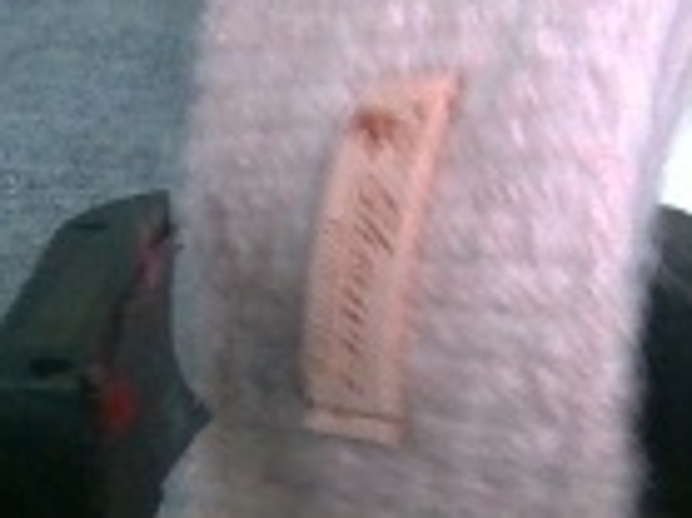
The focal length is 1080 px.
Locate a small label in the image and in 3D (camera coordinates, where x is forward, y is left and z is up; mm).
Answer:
(365, 261), at (90, -1, 0)

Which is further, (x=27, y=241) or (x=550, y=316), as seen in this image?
(x=27, y=241)

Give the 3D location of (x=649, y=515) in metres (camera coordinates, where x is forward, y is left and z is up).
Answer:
(0.087, -0.024, -0.020)

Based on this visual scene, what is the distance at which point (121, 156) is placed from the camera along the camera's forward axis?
13.6 cm

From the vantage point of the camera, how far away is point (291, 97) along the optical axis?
93mm

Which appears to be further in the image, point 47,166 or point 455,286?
point 47,166

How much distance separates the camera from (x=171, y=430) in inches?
3.70

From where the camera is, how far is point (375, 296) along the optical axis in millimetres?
90

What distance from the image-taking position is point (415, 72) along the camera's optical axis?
0.293 feet

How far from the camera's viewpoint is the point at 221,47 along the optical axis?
3.81 inches

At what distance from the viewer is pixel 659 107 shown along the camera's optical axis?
0.087 meters

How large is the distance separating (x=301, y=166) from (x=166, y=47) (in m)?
0.057

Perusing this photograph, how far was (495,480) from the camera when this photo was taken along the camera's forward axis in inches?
3.44

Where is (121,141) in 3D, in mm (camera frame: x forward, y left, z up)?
(137, 29, 15)

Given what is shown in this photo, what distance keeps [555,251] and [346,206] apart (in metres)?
0.017

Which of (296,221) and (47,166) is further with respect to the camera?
(47,166)

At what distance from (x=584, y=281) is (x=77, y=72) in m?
0.084
